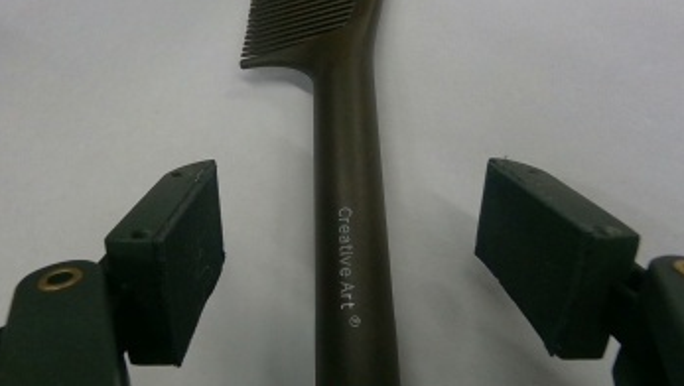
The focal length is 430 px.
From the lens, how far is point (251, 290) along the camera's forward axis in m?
0.120

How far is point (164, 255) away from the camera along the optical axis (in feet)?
0.219

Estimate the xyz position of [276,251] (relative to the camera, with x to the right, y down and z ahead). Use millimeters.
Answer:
(-19, 17, 123)

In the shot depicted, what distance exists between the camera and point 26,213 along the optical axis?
0.473 ft

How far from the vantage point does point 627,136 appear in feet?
0.390

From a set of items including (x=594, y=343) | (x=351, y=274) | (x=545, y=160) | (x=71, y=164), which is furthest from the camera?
(x=71, y=164)

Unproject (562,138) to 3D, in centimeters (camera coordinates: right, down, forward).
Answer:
(6.1, -1.5, 12.2)

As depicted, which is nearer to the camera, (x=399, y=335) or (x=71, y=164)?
(x=399, y=335)

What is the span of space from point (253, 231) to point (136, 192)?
0.148 feet

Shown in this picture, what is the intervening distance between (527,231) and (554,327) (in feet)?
0.057

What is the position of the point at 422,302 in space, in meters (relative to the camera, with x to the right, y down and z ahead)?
(0.021, 0.028, 0.112)

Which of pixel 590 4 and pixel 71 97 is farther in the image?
pixel 71 97

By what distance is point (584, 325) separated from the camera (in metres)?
0.073

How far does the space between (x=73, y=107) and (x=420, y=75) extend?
5.11 inches

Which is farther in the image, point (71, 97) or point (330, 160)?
point (71, 97)

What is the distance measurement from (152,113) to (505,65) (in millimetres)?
120

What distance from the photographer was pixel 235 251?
12.6 centimetres

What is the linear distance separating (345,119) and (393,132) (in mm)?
20

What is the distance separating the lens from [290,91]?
0.471 feet

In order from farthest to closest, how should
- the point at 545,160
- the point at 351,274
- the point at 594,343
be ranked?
the point at 545,160
the point at 351,274
the point at 594,343

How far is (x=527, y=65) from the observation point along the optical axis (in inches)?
5.21

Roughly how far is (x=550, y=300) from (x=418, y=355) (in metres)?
0.042

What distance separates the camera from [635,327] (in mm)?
66
